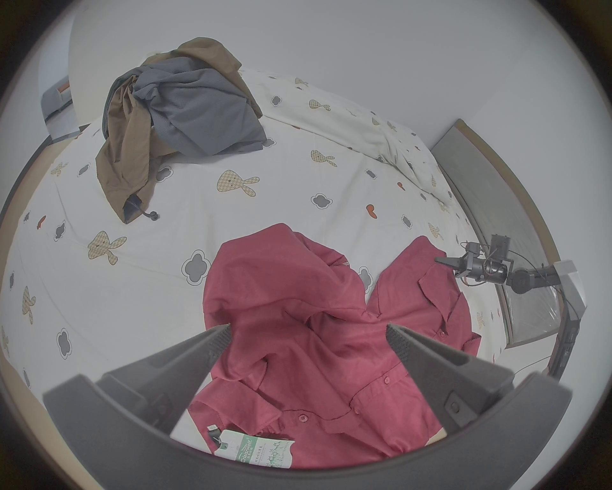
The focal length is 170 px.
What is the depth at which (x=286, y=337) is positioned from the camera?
17.4cm

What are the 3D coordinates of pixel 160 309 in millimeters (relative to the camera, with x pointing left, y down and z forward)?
(190, 84, 164)

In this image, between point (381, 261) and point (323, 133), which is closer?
point (381, 261)

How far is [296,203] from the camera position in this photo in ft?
1.061

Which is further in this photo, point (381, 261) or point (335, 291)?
point (381, 261)

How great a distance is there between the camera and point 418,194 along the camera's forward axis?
571mm

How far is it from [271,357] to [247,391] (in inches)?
1.99

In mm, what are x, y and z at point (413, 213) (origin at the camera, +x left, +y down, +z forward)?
(-355, -106, 481)

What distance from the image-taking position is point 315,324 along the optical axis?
0.699 feet

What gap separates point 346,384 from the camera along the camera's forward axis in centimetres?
18.9

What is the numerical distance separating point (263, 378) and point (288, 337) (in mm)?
66

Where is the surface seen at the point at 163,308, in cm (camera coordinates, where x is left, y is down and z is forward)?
(18.6, 8.2, 16.7)

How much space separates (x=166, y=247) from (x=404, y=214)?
0.576 m

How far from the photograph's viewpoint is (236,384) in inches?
5.64

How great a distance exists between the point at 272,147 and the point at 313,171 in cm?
12.8

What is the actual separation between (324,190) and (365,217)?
116 millimetres

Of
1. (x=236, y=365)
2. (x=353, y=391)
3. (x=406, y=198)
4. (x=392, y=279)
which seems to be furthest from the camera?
(x=406, y=198)

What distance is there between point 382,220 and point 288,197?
0.792 feet

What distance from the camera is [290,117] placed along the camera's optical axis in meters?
0.498

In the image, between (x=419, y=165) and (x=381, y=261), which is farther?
(x=419, y=165)

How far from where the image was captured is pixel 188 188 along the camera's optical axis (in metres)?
0.257

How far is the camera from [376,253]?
335mm

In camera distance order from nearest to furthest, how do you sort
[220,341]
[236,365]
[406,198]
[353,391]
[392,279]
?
[220,341] → [236,365] → [353,391] → [392,279] → [406,198]
